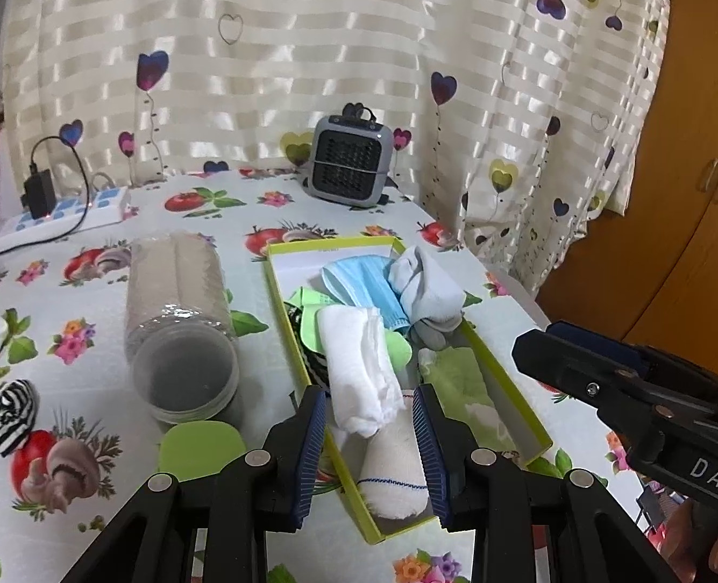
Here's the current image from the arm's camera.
**What's the camera's distance to pixel (x=131, y=235)? Report lengths in cm.**
35.5 centimetres

**What's the camera's distance to the green cloth at (x=308, y=315)? Report lengths in cm.**
24.9 centimetres

**What's the camera's distance to the small grey heater at (x=349, y=158)? Report lengths in cm.**
45.1 centimetres

**What's the camera's distance to the pale grey sock at (x=431, y=288)? Report lengths in cm.**
26.8 centimetres

**What's the camera's distance to the folded white cloth at (x=356, y=368)? Report lengths in cm.**
20.9 centimetres

**What's the camera's distance to the blue face mask at (x=363, y=276)? Report lengths in cm.**
29.4 centimetres

**Depth reading at pixel (x=364, y=27)? Report lengths in cm.**
42.6 centimetres

